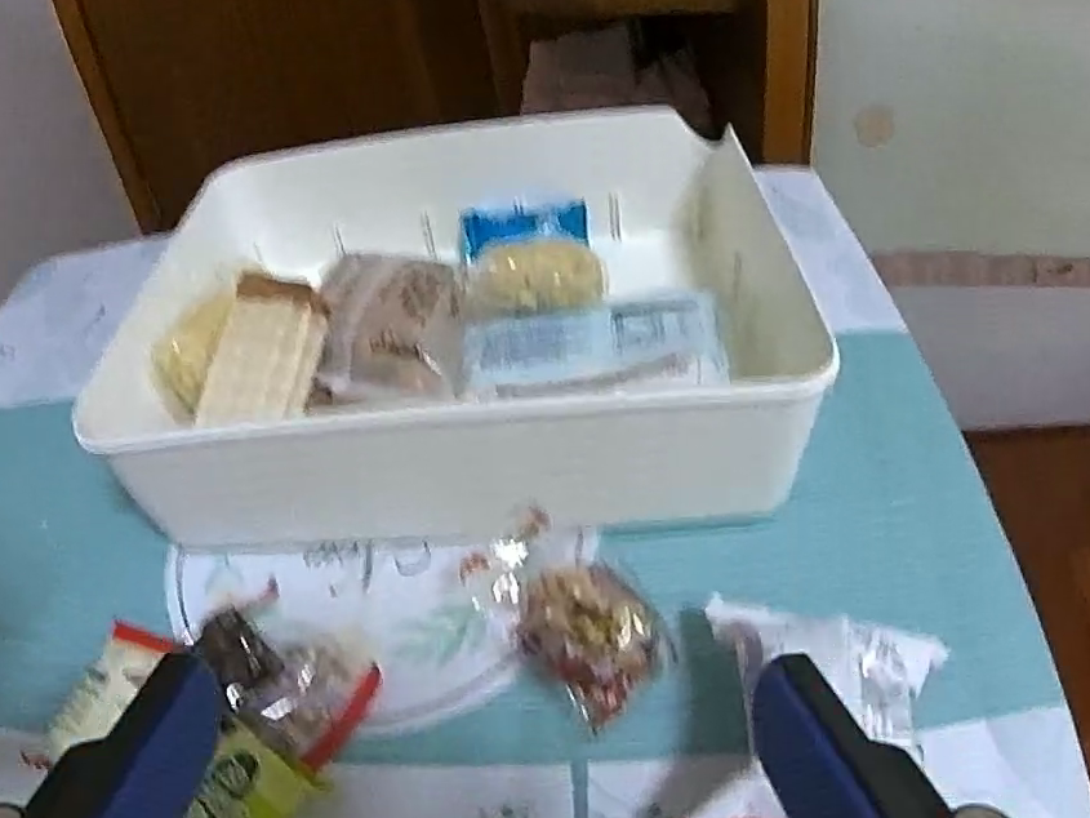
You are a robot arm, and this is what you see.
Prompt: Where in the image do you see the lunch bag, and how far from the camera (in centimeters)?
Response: No lunch bag in view, so I can't say.

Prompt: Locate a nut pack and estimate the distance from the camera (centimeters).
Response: (594,638), 27.3 cm

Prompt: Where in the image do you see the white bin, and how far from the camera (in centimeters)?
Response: (458,463), 29.8 cm

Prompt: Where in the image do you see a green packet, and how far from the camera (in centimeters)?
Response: (239,805), 25.3 cm

